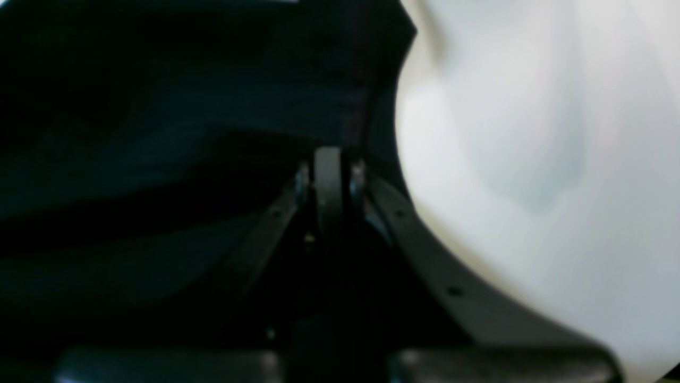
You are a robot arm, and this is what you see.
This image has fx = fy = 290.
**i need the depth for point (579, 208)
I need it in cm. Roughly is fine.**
roughly 14 centimetres

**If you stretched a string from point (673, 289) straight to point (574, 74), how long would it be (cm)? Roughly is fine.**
roughly 12 centimetres

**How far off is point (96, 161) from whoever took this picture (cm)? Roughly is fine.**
roughly 13 centimetres

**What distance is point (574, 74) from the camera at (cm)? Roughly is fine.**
roughly 16 centimetres

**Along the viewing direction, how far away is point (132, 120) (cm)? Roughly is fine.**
roughly 14 centimetres

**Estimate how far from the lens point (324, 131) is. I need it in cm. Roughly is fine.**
roughly 14 centimetres

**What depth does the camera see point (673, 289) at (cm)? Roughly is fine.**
roughly 14 centimetres

